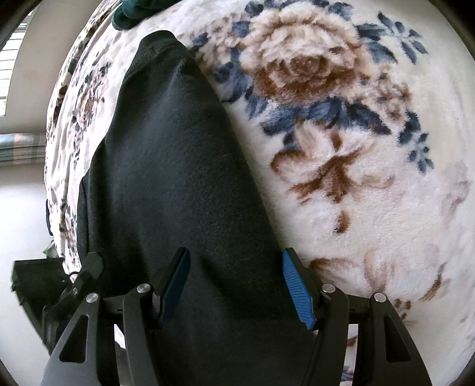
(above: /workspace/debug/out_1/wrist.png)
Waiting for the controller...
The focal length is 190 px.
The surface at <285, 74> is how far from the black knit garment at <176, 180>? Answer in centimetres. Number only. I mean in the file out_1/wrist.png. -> 11.6
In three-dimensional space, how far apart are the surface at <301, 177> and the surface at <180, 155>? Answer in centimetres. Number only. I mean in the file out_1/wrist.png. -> 8.9
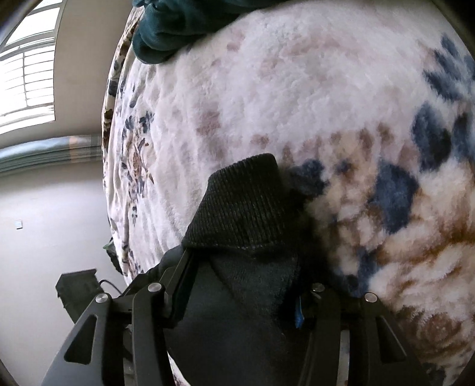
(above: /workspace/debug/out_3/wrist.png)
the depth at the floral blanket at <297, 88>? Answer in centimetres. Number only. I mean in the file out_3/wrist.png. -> 8.0
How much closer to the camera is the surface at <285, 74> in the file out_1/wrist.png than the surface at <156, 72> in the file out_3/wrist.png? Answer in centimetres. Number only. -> 8.0
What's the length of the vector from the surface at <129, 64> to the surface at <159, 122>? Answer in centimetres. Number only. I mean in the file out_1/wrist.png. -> 16.3
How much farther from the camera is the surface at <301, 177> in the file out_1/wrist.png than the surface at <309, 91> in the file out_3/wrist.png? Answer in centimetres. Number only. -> 4.4
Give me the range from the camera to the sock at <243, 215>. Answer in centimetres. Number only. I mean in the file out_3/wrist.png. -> 8.6
